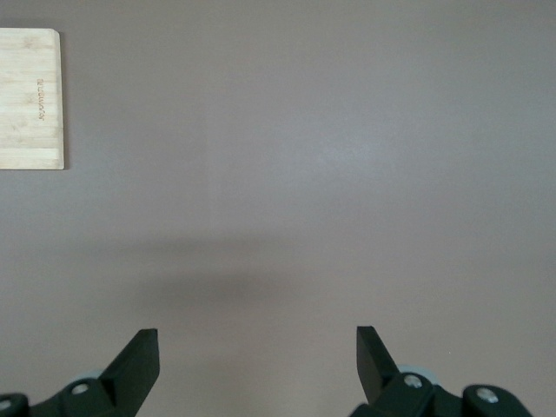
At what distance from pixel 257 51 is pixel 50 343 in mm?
664

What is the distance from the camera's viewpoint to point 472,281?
2.002ft

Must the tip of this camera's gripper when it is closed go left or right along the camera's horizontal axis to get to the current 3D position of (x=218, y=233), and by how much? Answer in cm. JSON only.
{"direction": "left", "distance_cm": 10.1}

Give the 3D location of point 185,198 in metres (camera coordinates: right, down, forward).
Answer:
(-0.171, -0.021, 0.607)

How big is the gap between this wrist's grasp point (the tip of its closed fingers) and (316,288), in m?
0.467

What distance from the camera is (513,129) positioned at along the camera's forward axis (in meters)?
0.589

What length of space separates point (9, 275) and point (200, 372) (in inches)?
15.78

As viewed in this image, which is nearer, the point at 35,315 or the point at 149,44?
the point at 149,44

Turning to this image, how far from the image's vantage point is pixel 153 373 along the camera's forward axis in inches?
5.66

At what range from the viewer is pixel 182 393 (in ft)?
2.084

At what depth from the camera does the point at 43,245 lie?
618 mm

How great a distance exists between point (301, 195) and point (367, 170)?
12.7 cm

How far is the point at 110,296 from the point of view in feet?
2.046

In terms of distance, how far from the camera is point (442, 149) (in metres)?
0.594

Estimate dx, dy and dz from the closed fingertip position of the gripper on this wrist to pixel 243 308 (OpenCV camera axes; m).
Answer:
(-0.057, 0.123, 0.457)

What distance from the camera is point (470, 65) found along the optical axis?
582 mm

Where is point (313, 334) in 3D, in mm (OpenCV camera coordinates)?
(61, 232, 623)

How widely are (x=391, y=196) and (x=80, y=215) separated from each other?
22.33 inches

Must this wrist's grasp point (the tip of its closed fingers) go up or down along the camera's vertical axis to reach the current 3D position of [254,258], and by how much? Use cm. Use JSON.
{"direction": "down", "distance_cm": 2.9}

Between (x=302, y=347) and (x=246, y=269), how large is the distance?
0.590 feet

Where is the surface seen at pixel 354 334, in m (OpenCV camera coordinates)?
(0.137, 0.230, 0.621)

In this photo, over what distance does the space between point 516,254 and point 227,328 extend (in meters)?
0.547

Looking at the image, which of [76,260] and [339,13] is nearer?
[339,13]

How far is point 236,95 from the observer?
592 mm
